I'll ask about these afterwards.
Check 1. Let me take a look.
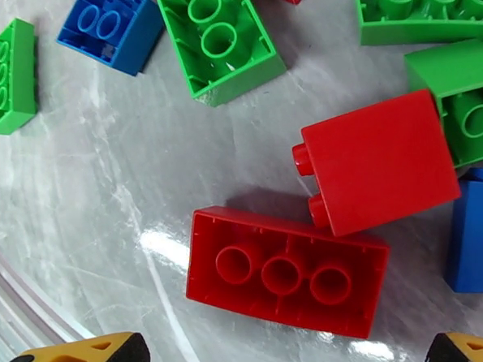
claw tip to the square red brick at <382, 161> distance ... 6.1 cm
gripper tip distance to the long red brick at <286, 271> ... 3.0 cm
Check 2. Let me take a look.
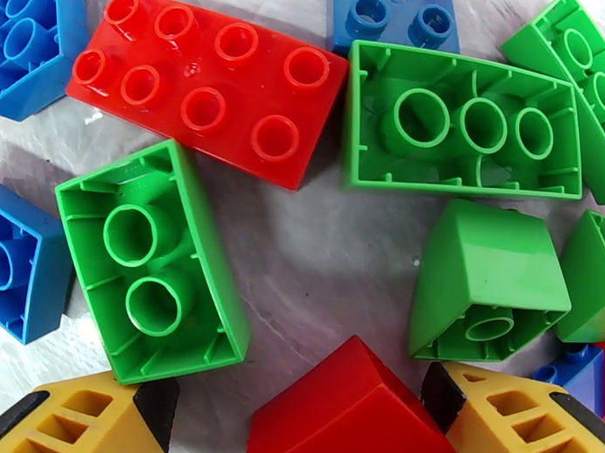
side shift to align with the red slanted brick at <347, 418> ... 0.8 cm right
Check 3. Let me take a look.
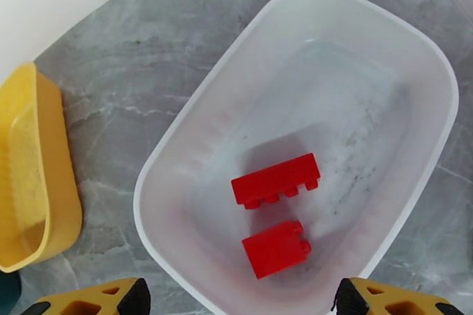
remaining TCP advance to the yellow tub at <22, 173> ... 20.9 cm
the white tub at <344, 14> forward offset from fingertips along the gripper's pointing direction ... 17.7 cm
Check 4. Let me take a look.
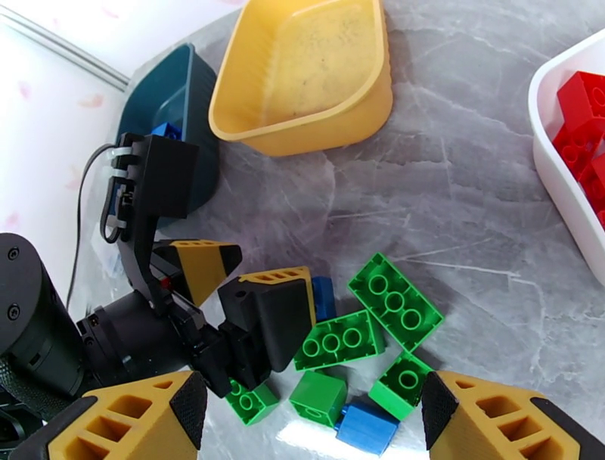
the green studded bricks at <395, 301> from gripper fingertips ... 12.2 cm
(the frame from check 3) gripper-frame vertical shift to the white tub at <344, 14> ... 8.7 cm up
